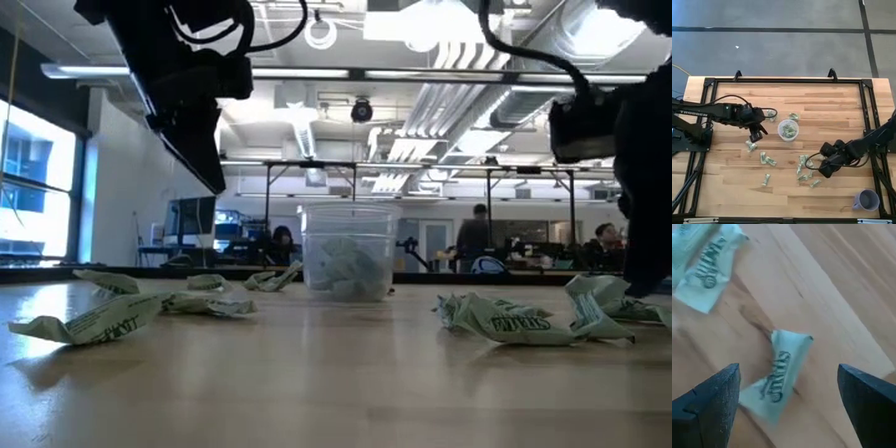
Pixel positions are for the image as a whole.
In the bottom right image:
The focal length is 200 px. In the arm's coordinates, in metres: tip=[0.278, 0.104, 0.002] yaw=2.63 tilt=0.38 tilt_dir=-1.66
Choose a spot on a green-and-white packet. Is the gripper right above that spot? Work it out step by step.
Green-and-white packet: at (775, 376)
Going straight down, the gripper lands at: (793, 369)
Gap right in the picture: about -0.010 m
Gap up in the picture: about -0.005 m
Picture right, in the arm's axes = (cos(yaw), sin(yaw)) = (cos(2.63), sin(2.63)) = (-0.872, 0.490)
Picture up, in the arm's axes = (-sin(yaw), cos(yaw)) = (-0.490, -0.872)
Move = gap right * picture right + gap up * picture up = -0.010 * (-0.872, 0.490) + (-0.005) * (-0.490, -0.872) = (0.011, -0.001) m
New position = tip + move = (0.278, 0.104) + (0.011, -0.001) = (0.289, 0.103) m
Length of the move = sqrt(0.011^2 + (-0.001)^2) = 0.011 m
Lined up (within 0.02 m)? 0.011 < 0.02, so yes
